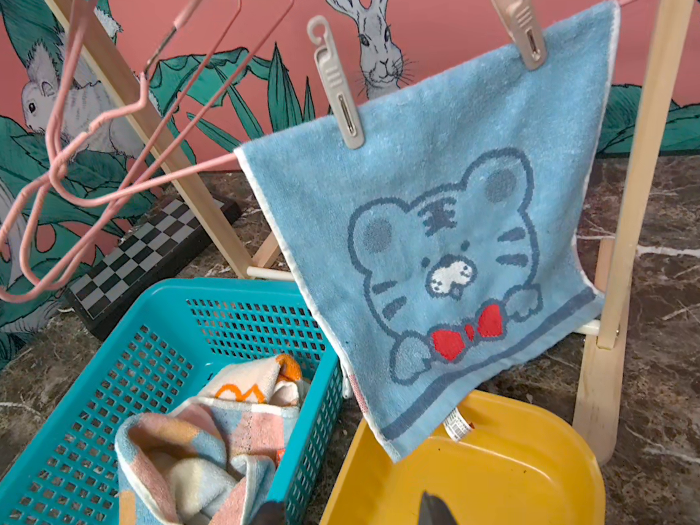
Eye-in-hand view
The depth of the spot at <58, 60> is 721 millimetres.
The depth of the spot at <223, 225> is 507 millimetres.
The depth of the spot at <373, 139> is 252 millimetres.
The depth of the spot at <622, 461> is 298 millimetres.
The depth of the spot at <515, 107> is 279 millimetres.
